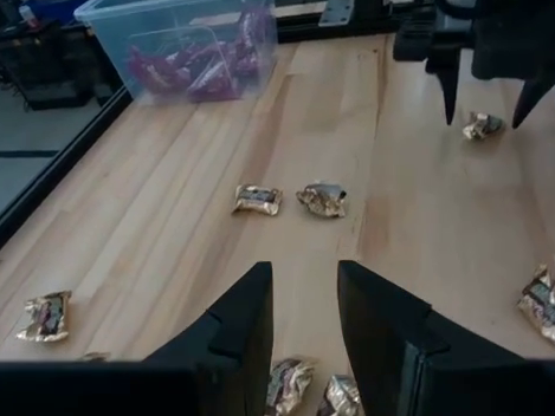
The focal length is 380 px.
What's the range from the camera to the surface at 69,101? [millimeters] Roughly is fine.
Answer:
2656
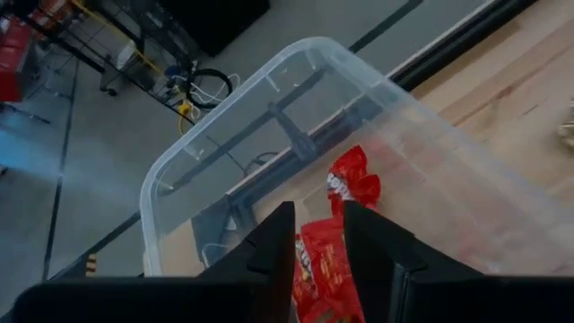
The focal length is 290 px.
What's the range from the camera to the surface at 174,179? [millimeters] Roughly is fine.
Answer:
232
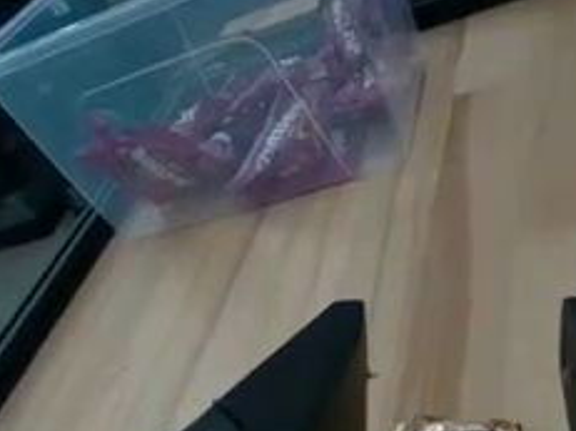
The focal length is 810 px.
What's the range from the camera to the surface at 420,347? [millimeters] Roughly is fine.
Answer:
342
